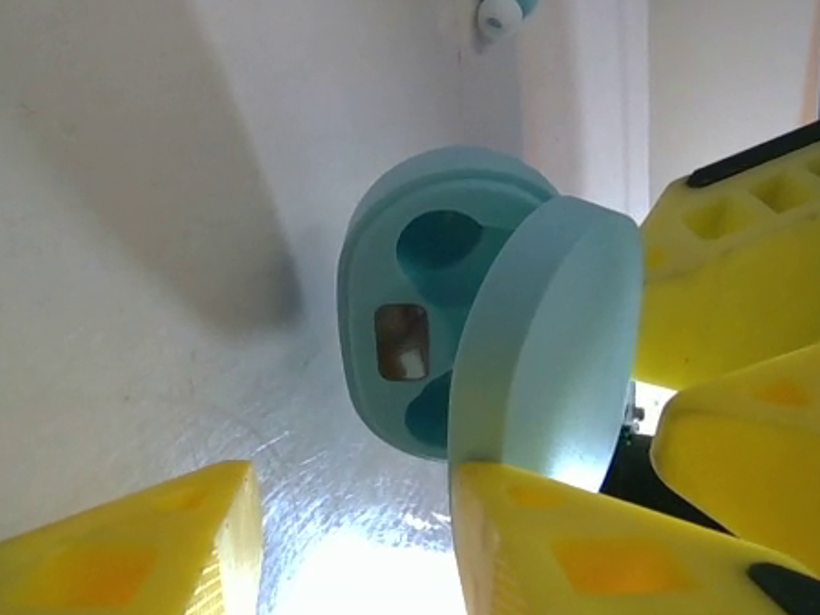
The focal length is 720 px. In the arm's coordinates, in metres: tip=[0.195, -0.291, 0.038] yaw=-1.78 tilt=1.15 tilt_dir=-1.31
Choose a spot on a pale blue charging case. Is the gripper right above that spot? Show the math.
Pale blue charging case: pixel (397, 311)
Spot straight below the gripper: (203, 467)
Offset right in the picture ≈ 0.021 m
Offset up in the picture ≈ 0.022 m
Picture right, in the arm's axes = (cos(yaw), sin(yaw)) = (cos(-1.78), sin(-1.78)) = (-0.208, -0.978)
Picture up, in the arm's axes = (-sin(yaw), cos(yaw)) = (0.978, -0.208)
Move = offset right * picture right + offset up * picture up = 0.021 * (-0.208, -0.978) + 0.022 * (0.978, -0.208) = (0.017, -0.025) m
Goal = tip + move = (0.195, -0.291) + (0.017, -0.025) = (0.212, -0.316) m
Length of the move = sqrt(0.017^2 + (-0.025)^2) = 0.030 m
Lined up (within 0.02 m)? 0.030 >= 0.02, so no
